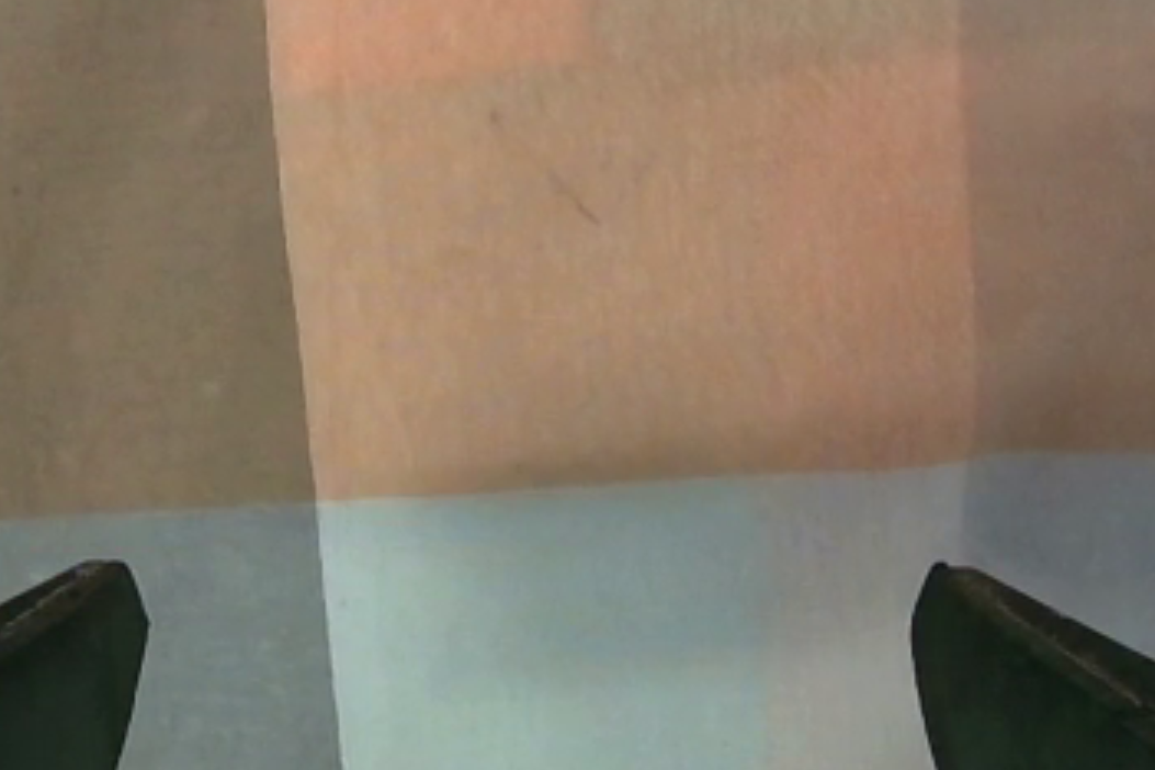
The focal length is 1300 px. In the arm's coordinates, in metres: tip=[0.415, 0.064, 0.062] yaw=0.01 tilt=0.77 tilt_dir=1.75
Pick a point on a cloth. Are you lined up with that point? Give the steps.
Cloth: pixel (547, 153)
Going straight down, the gripper lands at: (582, 508)
Offset right in the image ~ -0.005 m
Offset up in the image ~ 0.055 m
Image right, in the arm's axes = (cos(yaw), sin(yaw)) = (cos(0.01), sin(0.01)) = (1.000, 0.010)
Image up, in the arm's axes = (-sin(yaw), cos(yaw)) = (-0.010, 1.000)
Move = offset right * image right + offset up * image up = -0.005 * (1.000, 0.010) + 0.055 * (-0.010, 1.000) = (-0.006, 0.055) m
Target = tip + move = (0.415, 0.064) + (-0.006, 0.055) = (0.409, 0.119) m
Length of the move = sqrt((-0.006)**2 + 0.055**2) = 0.055 m
Lined up (within 0.02 m)? 0.055 >= 0.02, so no
